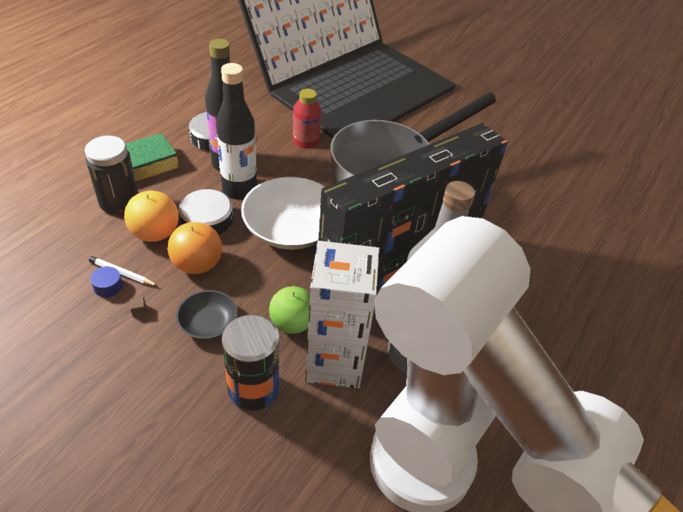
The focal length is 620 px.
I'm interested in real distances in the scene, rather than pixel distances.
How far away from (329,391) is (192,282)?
27.1 cm

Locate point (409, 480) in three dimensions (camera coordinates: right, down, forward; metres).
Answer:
(0.077, 0.257, 0.704)

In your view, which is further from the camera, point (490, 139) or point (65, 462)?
point (490, 139)

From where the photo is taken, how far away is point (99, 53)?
1.33 m

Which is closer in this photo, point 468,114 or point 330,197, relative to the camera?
point 330,197

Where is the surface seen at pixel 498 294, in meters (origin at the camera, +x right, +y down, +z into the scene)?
(0.128, 0.032, 0.505)

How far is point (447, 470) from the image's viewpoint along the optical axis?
2.021 ft

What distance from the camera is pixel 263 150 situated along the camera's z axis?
1146 mm

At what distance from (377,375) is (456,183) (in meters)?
0.31

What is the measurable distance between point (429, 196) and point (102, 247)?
1.669 feet

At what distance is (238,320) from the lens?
732 mm

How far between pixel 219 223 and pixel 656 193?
2.620 feet

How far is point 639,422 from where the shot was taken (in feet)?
2.68

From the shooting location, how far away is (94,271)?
89.4cm

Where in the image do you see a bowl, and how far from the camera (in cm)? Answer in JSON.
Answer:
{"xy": [284, 212], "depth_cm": 103.3}

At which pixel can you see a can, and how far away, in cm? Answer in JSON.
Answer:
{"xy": [252, 361], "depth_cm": 70.0}

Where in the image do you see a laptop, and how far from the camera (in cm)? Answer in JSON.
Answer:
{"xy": [336, 61], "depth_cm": 135.3}

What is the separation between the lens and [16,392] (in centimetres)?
78.1

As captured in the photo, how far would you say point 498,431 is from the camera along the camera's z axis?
31.21 inches

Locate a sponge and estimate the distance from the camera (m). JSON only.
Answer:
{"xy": [152, 156], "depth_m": 1.060}

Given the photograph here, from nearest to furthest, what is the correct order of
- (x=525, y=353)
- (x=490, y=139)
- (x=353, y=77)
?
(x=525, y=353), (x=490, y=139), (x=353, y=77)
